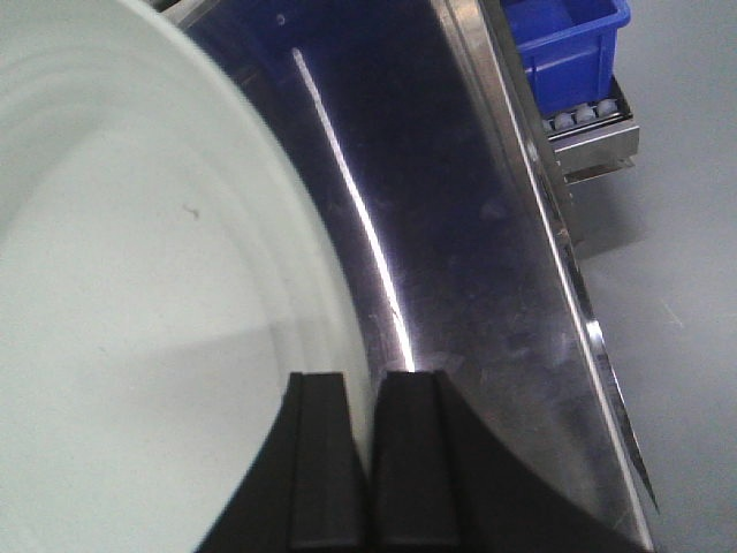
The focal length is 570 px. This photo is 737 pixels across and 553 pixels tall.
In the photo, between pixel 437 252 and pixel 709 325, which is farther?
pixel 709 325

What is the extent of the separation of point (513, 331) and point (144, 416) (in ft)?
0.623

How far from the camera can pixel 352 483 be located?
7.9 centimetres

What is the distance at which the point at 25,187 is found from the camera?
0.154 m

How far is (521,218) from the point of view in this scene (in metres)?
0.311

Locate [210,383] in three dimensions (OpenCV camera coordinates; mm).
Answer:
(-41, 32, 147)

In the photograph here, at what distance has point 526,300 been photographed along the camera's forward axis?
0.293 metres

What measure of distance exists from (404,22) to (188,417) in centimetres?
35.3

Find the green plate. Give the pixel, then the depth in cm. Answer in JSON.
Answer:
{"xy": [138, 301], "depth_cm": 15.1}

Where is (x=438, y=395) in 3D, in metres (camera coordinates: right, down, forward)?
(0.012, 0.024, 0.098)

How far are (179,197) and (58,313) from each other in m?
0.051

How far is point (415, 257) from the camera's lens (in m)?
0.331

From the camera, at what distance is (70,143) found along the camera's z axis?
14.9 cm

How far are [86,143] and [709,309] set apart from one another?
1.094m

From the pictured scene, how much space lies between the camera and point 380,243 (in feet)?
1.139

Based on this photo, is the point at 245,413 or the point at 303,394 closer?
the point at 303,394

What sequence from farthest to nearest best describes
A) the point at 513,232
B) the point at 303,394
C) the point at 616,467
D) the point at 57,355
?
1. the point at 513,232
2. the point at 616,467
3. the point at 57,355
4. the point at 303,394

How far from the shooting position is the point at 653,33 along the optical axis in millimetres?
1202
